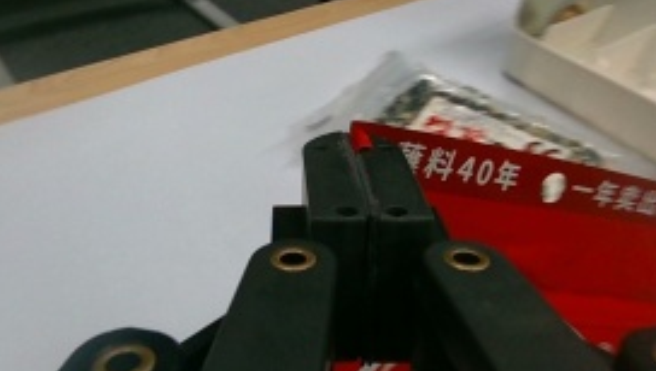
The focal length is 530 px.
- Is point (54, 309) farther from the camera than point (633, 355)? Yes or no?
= yes
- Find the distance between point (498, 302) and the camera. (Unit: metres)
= 0.068
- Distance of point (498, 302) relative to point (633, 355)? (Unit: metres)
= 0.016
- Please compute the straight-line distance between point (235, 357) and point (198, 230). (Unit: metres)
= 0.282
